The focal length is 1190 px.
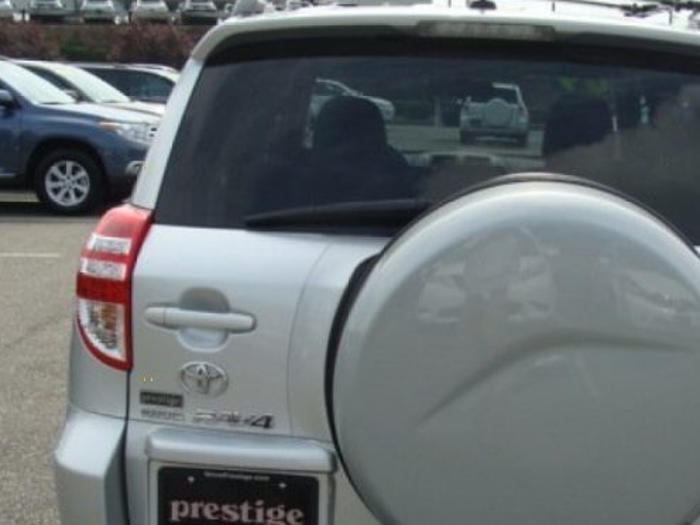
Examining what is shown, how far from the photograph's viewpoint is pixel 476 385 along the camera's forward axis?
7.69 feet

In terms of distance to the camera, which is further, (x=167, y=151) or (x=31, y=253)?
(x=31, y=253)

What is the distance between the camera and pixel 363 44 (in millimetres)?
2847

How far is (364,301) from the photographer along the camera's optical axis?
242 centimetres

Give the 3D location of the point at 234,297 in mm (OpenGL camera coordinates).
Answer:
(-252, -76, -2635)

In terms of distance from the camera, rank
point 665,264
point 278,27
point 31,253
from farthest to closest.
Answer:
point 31,253, point 278,27, point 665,264

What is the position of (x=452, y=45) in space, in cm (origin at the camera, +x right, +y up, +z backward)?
(24, 51, -283)

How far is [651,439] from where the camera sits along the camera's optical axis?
2.35 m

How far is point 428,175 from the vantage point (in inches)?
111

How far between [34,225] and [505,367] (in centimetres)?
1153

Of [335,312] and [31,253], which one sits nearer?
[335,312]

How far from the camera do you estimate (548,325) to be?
2.31m

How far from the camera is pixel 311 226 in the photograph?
2732 mm

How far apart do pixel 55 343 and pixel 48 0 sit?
69832 millimetres

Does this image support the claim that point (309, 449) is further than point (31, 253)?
No

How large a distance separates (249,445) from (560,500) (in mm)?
694

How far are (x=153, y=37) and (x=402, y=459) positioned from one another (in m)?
49.1

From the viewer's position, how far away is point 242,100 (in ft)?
9.40

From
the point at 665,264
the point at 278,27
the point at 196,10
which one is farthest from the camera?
the point at 196,10

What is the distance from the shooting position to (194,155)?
2846 millimetres

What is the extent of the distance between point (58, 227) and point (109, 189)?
1277 millimetres

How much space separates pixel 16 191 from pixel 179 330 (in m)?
12.2

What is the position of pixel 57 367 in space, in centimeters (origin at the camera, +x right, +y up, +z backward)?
(-163, -59, -674)
